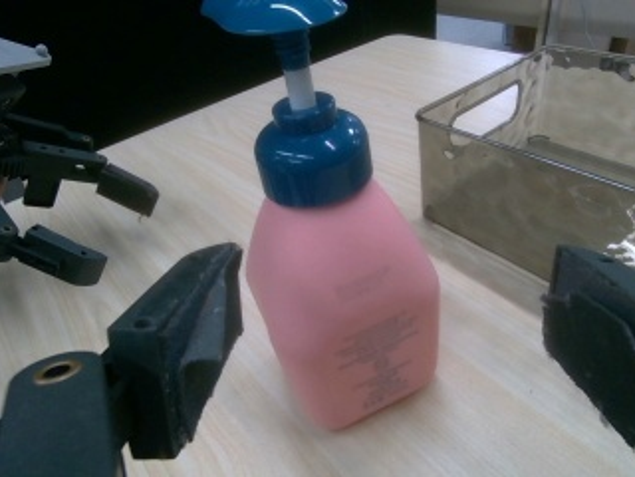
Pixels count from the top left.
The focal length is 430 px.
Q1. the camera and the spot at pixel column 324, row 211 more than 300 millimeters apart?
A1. no

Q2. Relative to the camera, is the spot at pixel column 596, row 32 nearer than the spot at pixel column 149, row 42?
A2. no

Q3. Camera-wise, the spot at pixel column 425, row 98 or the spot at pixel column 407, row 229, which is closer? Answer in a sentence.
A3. Of the spot at pixel column 425, row 98 and the spot at pixel column 407, row 229, the one in front from the camera's view is the spot at pixel column 407, row 229.

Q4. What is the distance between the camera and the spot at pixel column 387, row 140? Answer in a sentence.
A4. Seen from the camera, the spot at pixel column 387, row 140 lies at a depth of 398 millimeters.

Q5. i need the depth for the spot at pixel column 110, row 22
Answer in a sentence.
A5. The z-distance from the camera to the spot at pixel column 110, row 22 is 789 millimeters.

